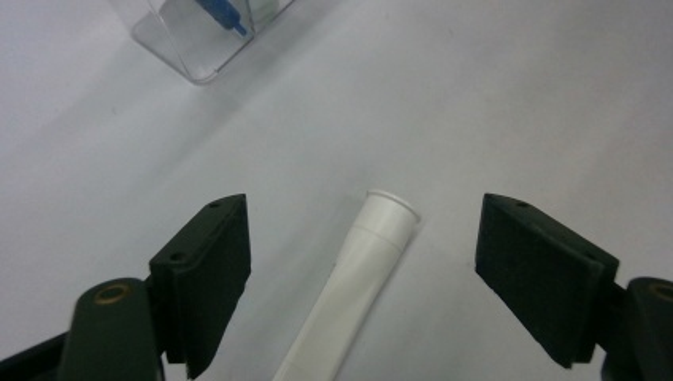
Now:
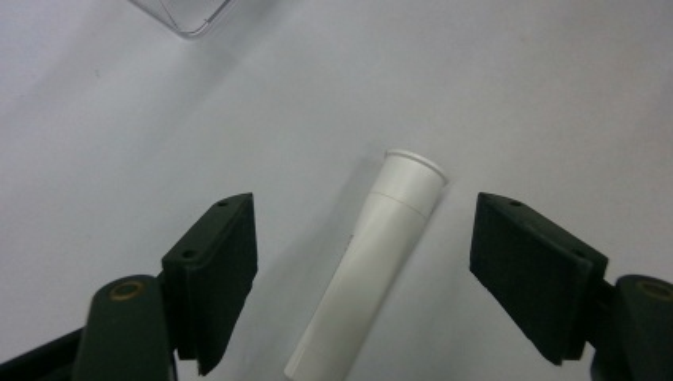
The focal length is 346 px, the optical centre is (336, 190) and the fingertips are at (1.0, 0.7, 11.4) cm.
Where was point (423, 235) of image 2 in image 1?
[398, 266]
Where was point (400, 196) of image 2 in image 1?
[379, 230]
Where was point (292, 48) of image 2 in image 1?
[290, 97]
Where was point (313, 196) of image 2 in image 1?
[301, 227]
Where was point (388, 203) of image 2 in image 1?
[367, 236]
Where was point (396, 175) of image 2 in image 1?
[375, 212]
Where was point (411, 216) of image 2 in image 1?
[388, 248]
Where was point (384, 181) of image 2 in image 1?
[365, 217]
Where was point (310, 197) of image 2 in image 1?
[298, 229]
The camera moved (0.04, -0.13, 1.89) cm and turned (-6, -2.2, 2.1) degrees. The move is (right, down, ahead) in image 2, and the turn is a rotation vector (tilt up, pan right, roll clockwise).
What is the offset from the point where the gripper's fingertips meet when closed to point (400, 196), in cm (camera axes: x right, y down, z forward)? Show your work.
Same point in image 1: (379, 230)
Lens distortion: small
Corrected for the turn = (379, 230) rotated by (6, 2.2, -2.1) degrees = (393, 192)
Parallax in x = 393 − 400 = -7 px, too small to triangulate
Estimated depth ≈ 12.2 cm
Right of the camera = (x − centre x) × depth ÷ focal length = (400 − 336) × 12.2 ÷ 346 = 2.3 cm
Down from the camera = (y − centre y) × depth ÷ focal length = (196 − 190) × 12.2 ÷ 346 = 0.2 cm
From the fingertips = (right, down, depth) − fingertips = (2.3, 0.2, 12.2) − (1.0, 0.7, 11.4) = (1.3, -0.5, 0.8) cm
Between the fingers? maybe
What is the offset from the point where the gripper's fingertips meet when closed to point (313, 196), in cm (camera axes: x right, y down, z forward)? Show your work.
Same point in image 1: (301, 227)
Lens distortion: small
Corrected for the turn = (301, 227) rotated by (6, 2.2, -2.1) degrees = (315, 192)
Parallax in y = 192 − 196 = -4 px, too small to triangulate
Estimated depth ≈ 14.6 cm
Right of the camera = (x − centre x) × depth ÷ focal length = (313 − 336) × 14.6 ÷ 346 = -1.0 cm
Down from the camera = (y − centre y) × depth ÷ focal length = (196 − 190) × 14.6 ÷ 346 = 0.3 cm
From the fingertips = (right, down, depth) − fingertips = (-1.0, 0.3, 14.6) − (1.0, 0.7, 11.4) = (-2.0, -0.4, 3.2) cm
Between the fingers? no
